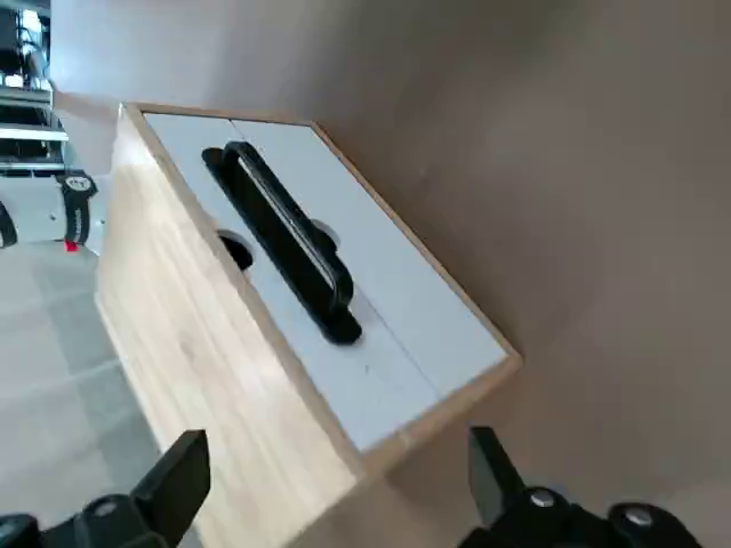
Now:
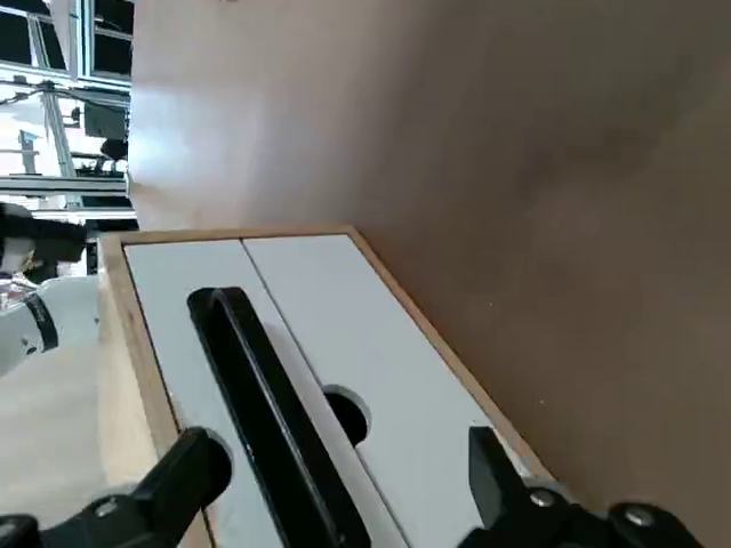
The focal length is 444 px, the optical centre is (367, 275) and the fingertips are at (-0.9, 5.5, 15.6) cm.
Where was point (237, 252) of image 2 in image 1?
[228, 128]
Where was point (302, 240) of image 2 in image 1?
[277, 126]
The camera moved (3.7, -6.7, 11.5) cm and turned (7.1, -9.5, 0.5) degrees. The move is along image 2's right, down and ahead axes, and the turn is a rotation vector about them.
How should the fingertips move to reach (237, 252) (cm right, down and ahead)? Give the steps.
In image 1: (228, 128)
Lens distortion: small
With the camera's turn undone = (228, 128) rotated by (-7.1, 9.5, -0.5) degrees = (308, 192)
Disparity in x = 308 − 237 = 71 px
Pixels from centre = 308 − 367 = -59 px
Depth = (focal length × move right − pixels from centre × move ahead) / disparity = (444 × 3.7 − (-59) × 11.5) / 71 = (1642.8 − (-678.5)) / 71 = 2321.3 / 71 = 32.7 cm
Right of the camera = (x − centre x) × depth / focal length = (237 − 367) × 32.7 / 444 = -9.6 cm
Down from the camera = (y − centre y) × depth / focal length = (252 − 275) × 32.7 / 444 = -1.7 cm
From the fingertips = (right, down, depth) − fingertips = (-9.6, -1.7, 32.7) − (-0.9, 5.5, 15.6) = (-8.7, -7.2, 17.1) cm
Between the fingers? no
